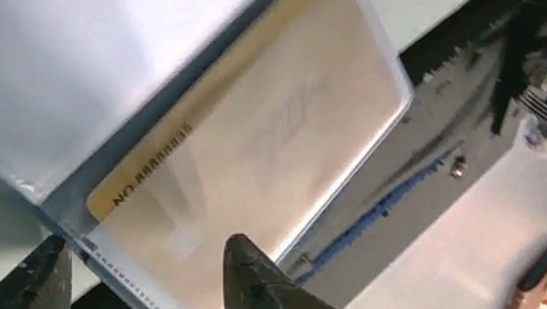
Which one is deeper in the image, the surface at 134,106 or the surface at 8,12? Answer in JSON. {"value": "surface at 134,106"}
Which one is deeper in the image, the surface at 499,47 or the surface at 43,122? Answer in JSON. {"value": "surface at 499,47"}
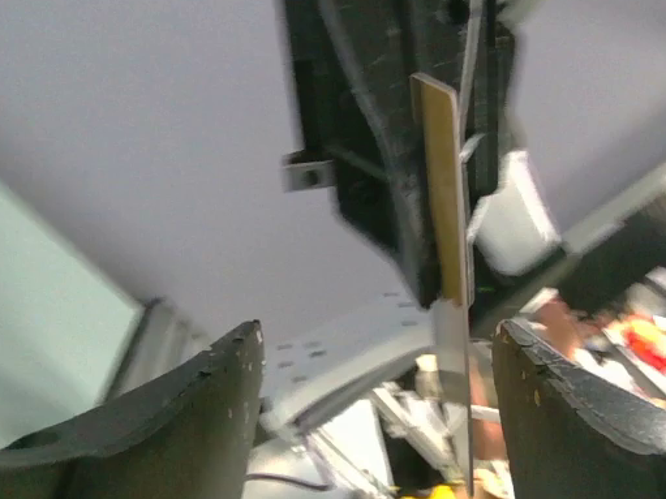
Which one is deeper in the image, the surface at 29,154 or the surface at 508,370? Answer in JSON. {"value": "surface at 29,154"}
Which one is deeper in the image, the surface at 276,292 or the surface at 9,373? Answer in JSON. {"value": "surface at 276,292"}
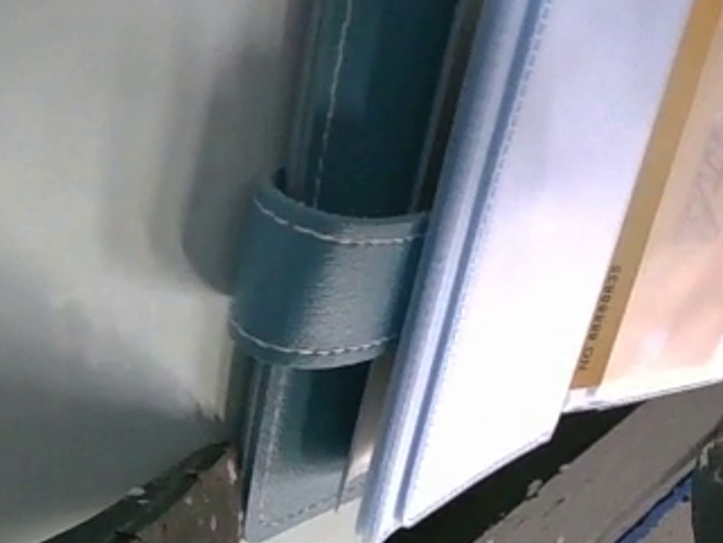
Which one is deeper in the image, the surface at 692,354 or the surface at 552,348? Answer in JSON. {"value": "surface at 692,354"}
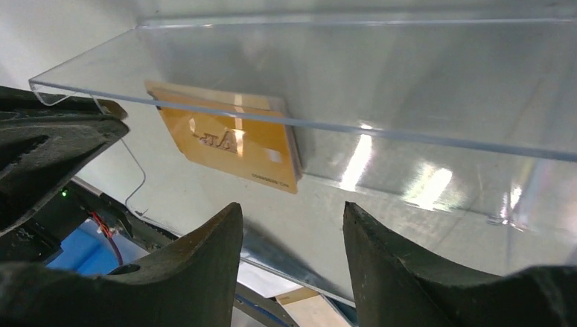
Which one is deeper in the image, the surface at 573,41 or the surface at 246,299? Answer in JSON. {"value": "surface at 246,299"}
